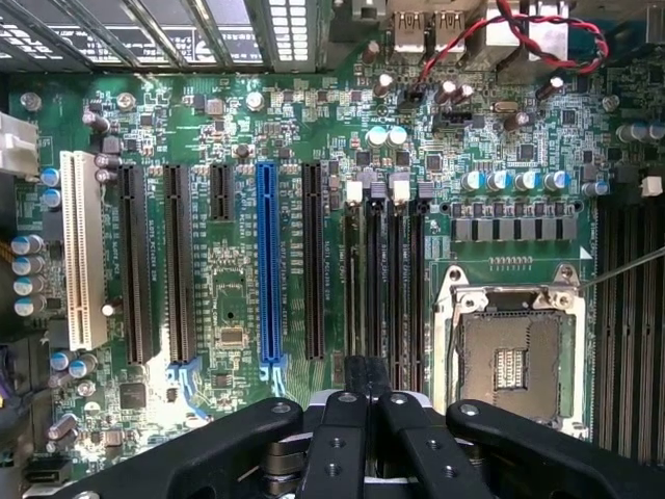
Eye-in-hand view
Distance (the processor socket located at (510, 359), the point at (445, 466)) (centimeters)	13.9
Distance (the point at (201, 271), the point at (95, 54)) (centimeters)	11.1
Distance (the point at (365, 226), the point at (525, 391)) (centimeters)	11.5
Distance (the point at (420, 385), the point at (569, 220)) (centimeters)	10.7
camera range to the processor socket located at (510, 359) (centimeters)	20.1
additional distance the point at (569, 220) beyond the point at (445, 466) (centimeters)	11.5
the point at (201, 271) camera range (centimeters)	19.4
